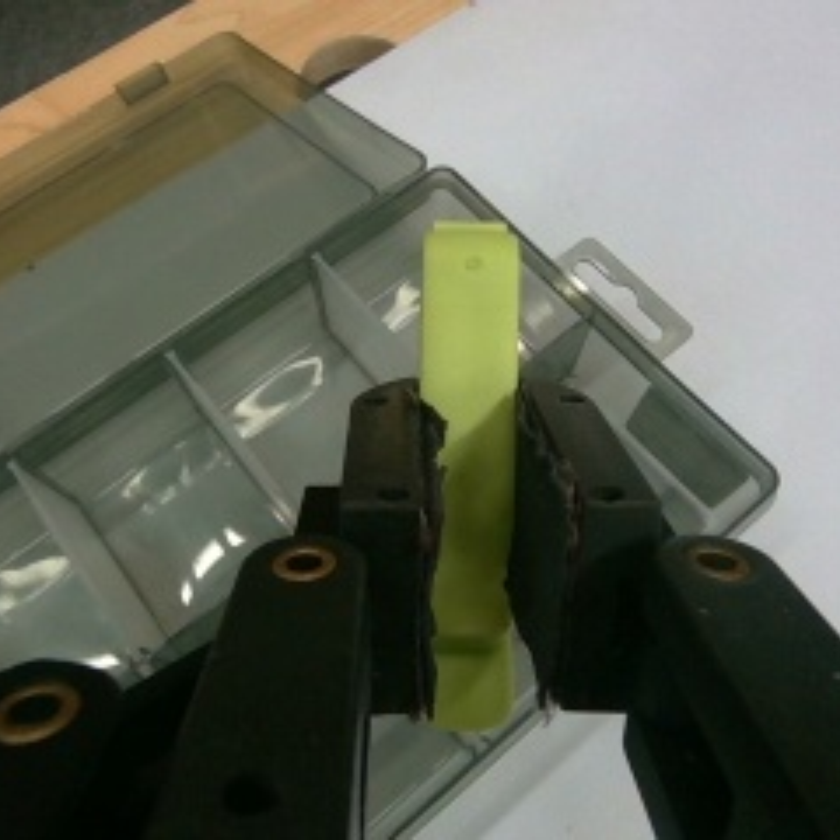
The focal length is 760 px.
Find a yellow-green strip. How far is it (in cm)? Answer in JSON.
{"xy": [470, 369], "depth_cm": 8.8}
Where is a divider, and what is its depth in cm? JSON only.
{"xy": [225, 435], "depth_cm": 19.5}
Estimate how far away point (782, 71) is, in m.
0.285
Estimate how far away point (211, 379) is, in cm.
22.3
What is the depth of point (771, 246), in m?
0.257
